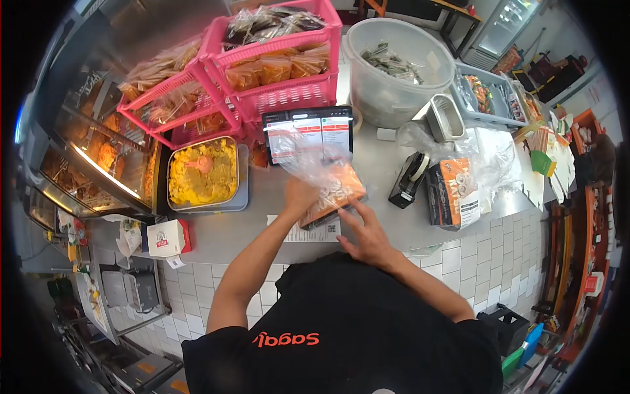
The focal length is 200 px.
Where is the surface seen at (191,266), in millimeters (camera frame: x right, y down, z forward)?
(-1112, 640, 1408)

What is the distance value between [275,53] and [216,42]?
0.565ft

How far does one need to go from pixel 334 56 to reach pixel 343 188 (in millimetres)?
308

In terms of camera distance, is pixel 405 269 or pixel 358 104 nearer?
pixel 405 269

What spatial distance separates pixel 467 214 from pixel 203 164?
30.79 inches

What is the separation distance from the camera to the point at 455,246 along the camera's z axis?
131.0 cm

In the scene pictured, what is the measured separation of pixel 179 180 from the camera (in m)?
0.548

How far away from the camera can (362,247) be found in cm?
38.9

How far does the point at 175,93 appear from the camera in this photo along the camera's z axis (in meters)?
0.443

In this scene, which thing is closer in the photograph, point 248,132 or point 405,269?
point 405,269

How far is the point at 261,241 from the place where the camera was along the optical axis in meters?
0.381

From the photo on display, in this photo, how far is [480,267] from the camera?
1277mm

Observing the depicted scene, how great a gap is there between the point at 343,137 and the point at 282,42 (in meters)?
0.314

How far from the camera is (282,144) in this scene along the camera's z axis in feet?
1.366

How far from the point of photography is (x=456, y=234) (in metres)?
0.549

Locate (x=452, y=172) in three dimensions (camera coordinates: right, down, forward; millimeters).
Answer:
(354, -54, 455)

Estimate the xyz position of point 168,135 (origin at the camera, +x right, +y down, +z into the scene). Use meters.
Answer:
(-0.603, -0.229, 0.611)

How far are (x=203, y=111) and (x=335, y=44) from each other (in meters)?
0.381

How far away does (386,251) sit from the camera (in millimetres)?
379

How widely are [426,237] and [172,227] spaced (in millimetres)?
842
